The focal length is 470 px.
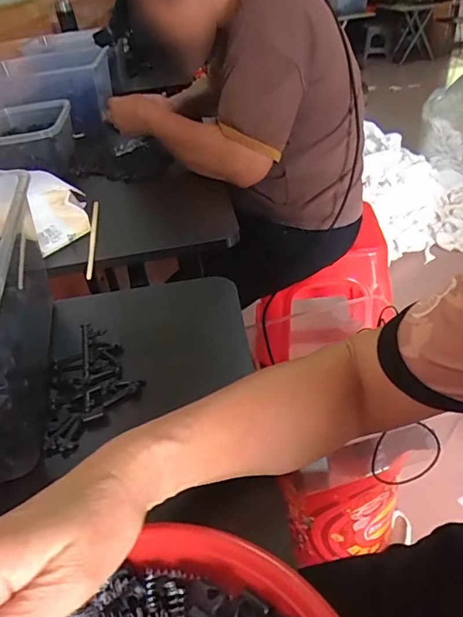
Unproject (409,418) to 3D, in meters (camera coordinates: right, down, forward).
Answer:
(0.138, 0.085, 0.361)

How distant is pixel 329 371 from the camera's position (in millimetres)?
343

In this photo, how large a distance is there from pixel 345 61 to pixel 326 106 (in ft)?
0.273

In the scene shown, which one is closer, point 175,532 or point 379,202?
point 175,532

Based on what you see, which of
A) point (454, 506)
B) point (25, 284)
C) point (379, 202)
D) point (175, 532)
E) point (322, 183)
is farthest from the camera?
point (379, 202)

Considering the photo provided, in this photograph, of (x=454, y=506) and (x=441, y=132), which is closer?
(x=454, y=506)

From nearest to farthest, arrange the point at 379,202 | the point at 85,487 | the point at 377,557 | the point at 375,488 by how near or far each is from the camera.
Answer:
1. the point at 85,487
2. the point at 377,557
3. the point at 375,488
4. the point at 379,202

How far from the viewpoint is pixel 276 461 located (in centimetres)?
31.6

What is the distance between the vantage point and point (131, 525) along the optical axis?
22.6cm

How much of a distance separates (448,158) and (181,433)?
250.9 cm

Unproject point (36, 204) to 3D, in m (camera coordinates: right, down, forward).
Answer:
(-0.268, -0.143, 0.637)

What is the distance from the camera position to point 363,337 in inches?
14.74

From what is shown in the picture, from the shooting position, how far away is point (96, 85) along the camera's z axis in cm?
110.5

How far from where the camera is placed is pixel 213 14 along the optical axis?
3.568 ft

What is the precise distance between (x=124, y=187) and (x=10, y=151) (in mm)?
221

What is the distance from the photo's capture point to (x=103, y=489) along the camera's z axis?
0.227m

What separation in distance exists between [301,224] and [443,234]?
1.273m

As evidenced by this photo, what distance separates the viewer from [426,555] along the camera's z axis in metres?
0.433

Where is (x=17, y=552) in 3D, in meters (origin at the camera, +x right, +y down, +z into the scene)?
(-0.089, 0.101, 0.192)

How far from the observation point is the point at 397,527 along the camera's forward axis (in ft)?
3.371

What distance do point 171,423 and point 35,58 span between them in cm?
128.9

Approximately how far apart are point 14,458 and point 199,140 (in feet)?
2.001

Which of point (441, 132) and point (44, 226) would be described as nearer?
point (44, 226)
